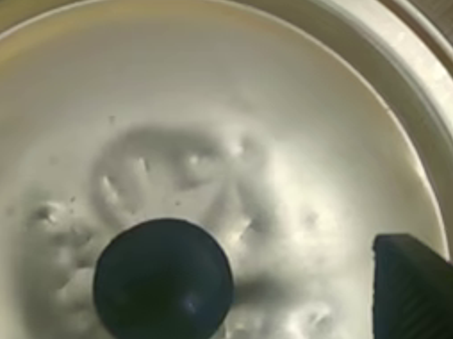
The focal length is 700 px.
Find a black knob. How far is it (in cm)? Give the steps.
Location: (164, 282)
Edges: (96, 309), (228, 265)
Apparent size = sqrt((228 - 96)^2 + (309 - 265)^2) = 139 px
Actual size: about 2.6 cm
Depth = focal length * actual size / apparent size = 700 * 2.6 / 139 = 13.1 cm
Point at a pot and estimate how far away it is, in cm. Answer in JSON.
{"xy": [93, 74], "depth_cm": 15.8}
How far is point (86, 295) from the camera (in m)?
0.14
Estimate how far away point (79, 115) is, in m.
0.15
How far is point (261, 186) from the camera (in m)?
0.15
